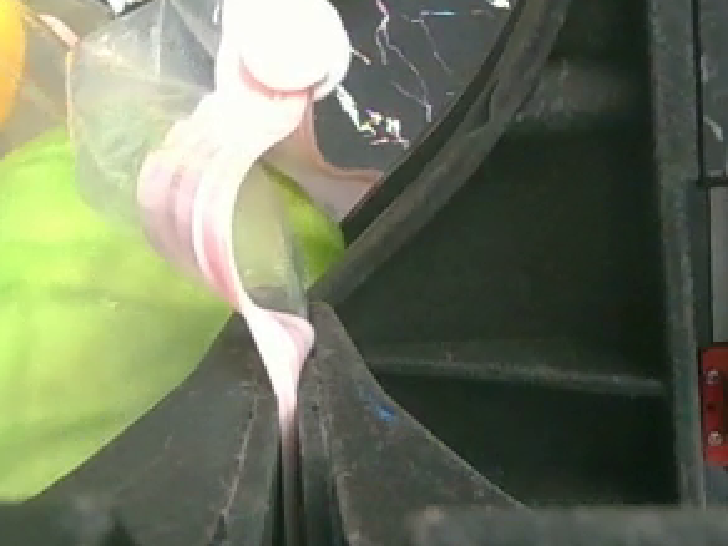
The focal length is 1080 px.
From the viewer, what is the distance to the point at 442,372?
160 mm

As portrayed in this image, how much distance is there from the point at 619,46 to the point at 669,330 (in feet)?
0.12

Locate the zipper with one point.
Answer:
(228, 183)

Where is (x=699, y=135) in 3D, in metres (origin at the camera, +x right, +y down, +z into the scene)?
(0.041, -0.017, 0.134)

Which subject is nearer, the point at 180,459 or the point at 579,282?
the point at 180,459

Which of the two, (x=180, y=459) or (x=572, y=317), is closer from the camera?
(x=180, y=459)

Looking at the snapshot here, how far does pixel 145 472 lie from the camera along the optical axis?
86 mm

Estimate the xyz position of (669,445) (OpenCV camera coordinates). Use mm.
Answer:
(42, 23, 152)

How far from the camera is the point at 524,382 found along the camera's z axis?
0.16 m

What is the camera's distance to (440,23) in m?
0.49

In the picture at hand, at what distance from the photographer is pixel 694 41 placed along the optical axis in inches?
5.14

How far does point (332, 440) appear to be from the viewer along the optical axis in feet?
0.30

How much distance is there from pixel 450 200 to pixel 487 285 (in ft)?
0.05

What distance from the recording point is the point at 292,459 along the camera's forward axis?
0.10 m

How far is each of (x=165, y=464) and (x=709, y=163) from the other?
0.08 metres

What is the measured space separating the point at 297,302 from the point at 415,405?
39mm

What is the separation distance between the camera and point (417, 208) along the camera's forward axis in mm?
151
